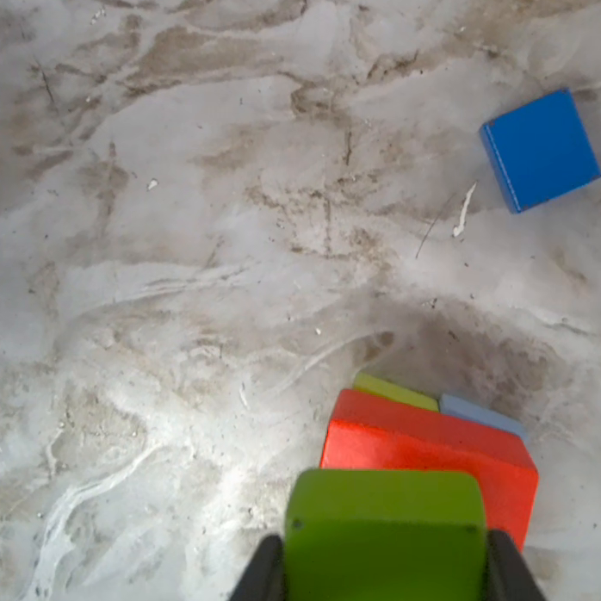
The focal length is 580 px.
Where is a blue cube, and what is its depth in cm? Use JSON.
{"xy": [537, 141], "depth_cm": 18.6}
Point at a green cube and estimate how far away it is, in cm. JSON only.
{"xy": [388, 540], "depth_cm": 8.3}
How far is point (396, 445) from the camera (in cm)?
16.0
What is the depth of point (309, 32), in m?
0.20
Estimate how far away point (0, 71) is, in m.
0.21
